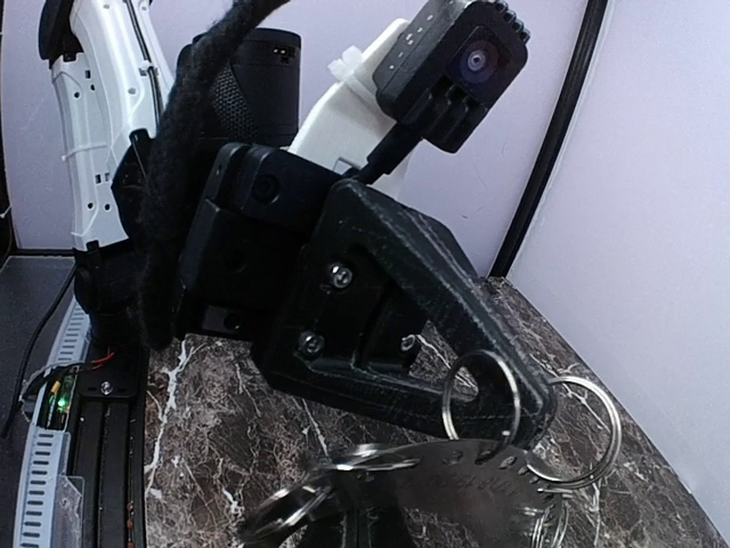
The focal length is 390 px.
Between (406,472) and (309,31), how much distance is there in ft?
1.880

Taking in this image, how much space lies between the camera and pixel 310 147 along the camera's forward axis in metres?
0.128

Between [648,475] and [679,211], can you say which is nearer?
[648,475]

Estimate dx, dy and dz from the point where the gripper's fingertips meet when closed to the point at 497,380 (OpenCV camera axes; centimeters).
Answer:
(3.0, -3.0, -1.7)

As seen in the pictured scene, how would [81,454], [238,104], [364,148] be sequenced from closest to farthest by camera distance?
[364,148], [238,104], [81,454]

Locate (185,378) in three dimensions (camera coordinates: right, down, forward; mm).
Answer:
(-195, 119, 413)

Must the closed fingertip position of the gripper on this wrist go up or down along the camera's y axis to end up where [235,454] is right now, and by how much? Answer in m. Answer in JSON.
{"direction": "down", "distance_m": 0.127}

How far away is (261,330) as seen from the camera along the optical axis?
12.1cm

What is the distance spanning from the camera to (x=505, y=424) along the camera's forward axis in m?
0.074

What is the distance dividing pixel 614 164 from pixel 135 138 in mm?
745

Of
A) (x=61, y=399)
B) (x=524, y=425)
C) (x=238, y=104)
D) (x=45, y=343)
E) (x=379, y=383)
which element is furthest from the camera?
(x=45, y=343)

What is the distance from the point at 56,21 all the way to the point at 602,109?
844 mm

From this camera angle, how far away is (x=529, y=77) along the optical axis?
64.0 cm

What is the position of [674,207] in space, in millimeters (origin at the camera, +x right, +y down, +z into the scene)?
(527, -111, 488)

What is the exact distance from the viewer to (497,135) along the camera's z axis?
695 millimetres

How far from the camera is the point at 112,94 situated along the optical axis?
21.8 cm

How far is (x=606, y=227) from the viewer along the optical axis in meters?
0.622

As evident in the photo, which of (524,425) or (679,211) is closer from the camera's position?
(524,425)

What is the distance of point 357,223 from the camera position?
101 millimetres

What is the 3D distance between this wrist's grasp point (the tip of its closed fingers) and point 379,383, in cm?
2.5

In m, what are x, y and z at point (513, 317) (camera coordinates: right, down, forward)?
(0.303, 0.081, 0.699)

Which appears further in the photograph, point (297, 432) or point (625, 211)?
point (625, 211)

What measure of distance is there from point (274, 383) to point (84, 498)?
308 millimetres

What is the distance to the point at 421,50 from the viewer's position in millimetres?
102

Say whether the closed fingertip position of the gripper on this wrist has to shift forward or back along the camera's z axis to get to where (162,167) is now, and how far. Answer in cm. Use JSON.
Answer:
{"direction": "back", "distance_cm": 3.7}

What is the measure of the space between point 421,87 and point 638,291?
2.154 feet

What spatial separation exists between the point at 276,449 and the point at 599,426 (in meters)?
0.475
